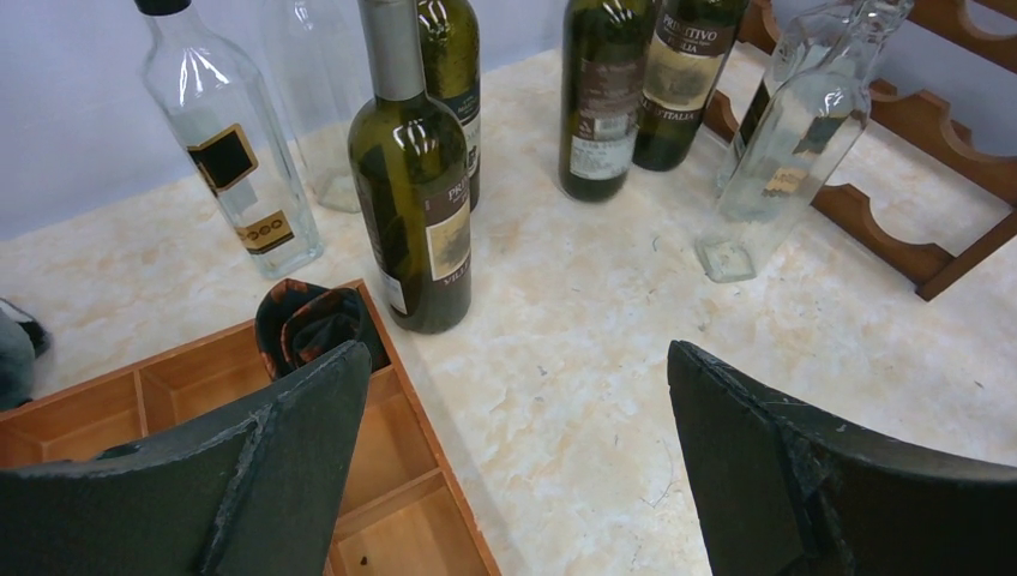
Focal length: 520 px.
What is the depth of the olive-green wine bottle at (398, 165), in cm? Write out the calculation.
Physical span ≈ 6.8 cm
Endpoints: (352, 170), (466, 160)
Span in the image = √((466 − 352)² + (170 − 160)²) = 114 px
Depth = focal length × physical span ÷ span in the image = 520 × 6.8 ÷ 114 = 31.0 cm
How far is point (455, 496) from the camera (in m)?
0.333
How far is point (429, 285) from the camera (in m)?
0.387
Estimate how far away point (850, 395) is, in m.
0.441
